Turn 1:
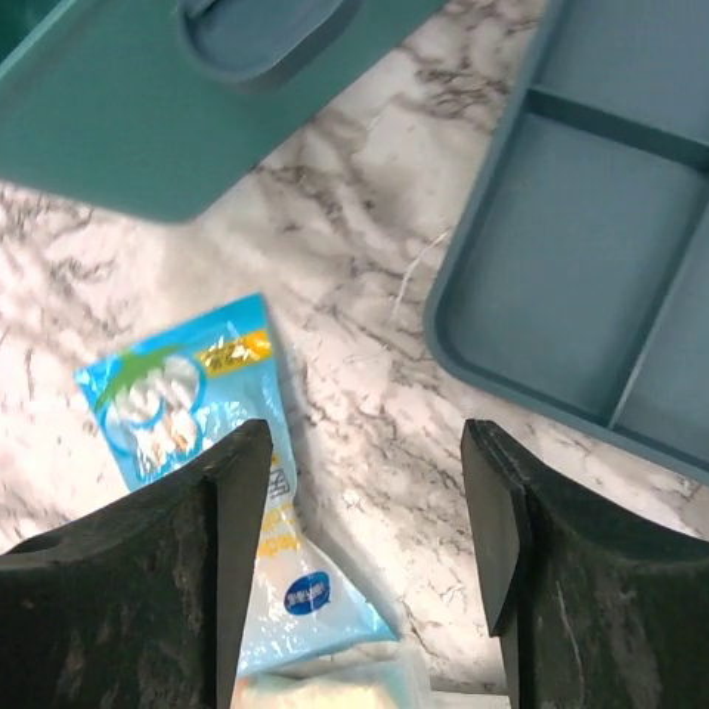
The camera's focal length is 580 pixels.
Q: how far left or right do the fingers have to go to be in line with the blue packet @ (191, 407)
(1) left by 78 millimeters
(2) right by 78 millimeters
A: 1
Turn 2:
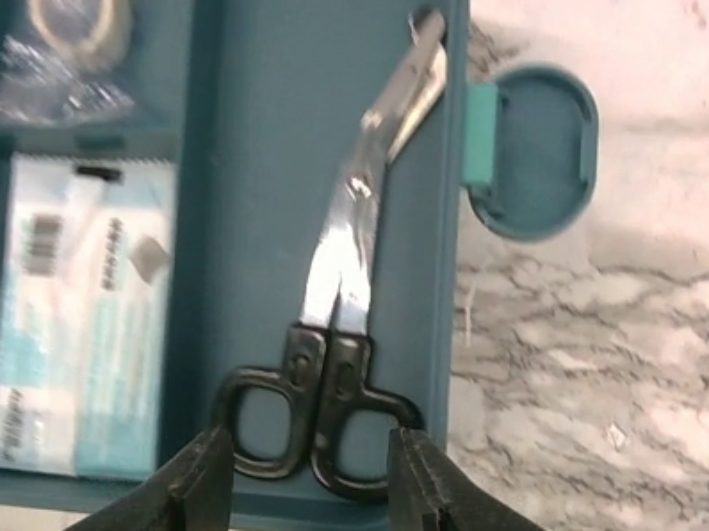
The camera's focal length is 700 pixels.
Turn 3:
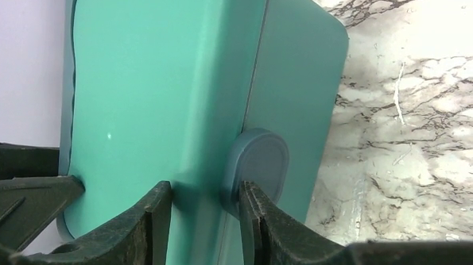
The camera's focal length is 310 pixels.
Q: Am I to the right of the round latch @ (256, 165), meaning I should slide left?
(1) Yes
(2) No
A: 2
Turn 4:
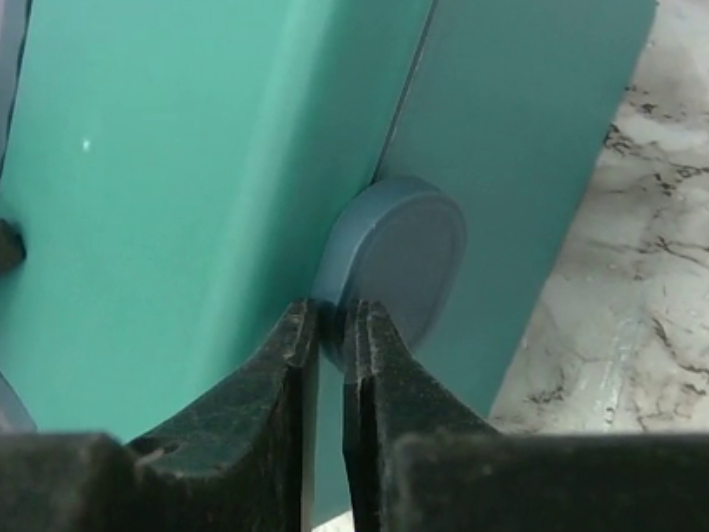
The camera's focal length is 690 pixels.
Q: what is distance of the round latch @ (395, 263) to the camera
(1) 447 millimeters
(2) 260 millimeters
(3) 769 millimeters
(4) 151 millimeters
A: 4
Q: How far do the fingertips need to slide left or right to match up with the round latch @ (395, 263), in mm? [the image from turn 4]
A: Right by 13 millimeters
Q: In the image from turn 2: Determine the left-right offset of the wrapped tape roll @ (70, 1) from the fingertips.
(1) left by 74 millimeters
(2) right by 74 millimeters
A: 1
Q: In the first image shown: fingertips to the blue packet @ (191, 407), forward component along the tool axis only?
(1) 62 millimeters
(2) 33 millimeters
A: 1
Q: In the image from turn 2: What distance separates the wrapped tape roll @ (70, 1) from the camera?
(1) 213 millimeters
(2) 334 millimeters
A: 1
